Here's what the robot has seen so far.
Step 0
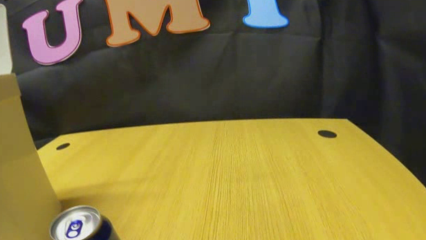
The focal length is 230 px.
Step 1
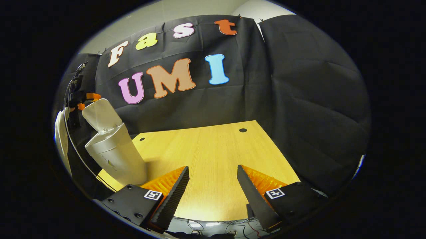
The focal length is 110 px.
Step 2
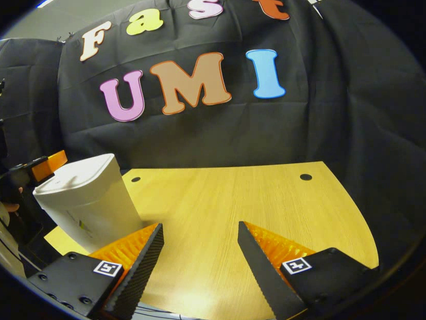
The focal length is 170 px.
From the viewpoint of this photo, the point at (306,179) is 25.4 inches away.
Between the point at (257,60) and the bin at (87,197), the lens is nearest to the bin at (87,197).
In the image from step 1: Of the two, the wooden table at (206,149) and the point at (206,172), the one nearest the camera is the point at (206,172).
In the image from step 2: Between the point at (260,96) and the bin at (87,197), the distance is 32.8 inches.
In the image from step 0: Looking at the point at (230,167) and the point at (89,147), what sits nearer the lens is the point at (230,167).
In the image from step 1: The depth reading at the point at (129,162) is 13.4 inches.
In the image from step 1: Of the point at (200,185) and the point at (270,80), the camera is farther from the point at (270,80).
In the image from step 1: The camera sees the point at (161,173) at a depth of 18.0 inches.
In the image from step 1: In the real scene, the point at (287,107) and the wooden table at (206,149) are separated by 30.5 inches, point to point.
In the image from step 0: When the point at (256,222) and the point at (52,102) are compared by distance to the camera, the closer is the point at (256,222).
